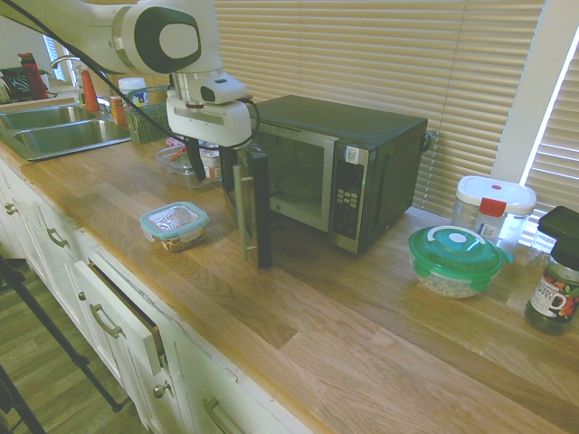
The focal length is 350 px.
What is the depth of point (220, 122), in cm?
60.8
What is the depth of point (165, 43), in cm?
48.6
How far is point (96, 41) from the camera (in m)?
0.507
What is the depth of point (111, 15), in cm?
48.9
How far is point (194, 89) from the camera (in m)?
0.579
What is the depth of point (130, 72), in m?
0.534
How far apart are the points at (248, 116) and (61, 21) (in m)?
0.285
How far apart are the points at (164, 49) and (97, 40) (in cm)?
10.6
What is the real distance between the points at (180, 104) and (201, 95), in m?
0.091
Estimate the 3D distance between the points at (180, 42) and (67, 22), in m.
0.153
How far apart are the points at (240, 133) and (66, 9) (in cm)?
28.6
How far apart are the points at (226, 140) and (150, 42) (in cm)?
18.9
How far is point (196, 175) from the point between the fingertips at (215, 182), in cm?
4.6
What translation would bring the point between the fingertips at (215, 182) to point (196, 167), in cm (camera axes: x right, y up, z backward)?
-3.9, 3.0, -0.2
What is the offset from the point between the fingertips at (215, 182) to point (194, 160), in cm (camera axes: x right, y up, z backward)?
-4.0, 4.3, 0.7
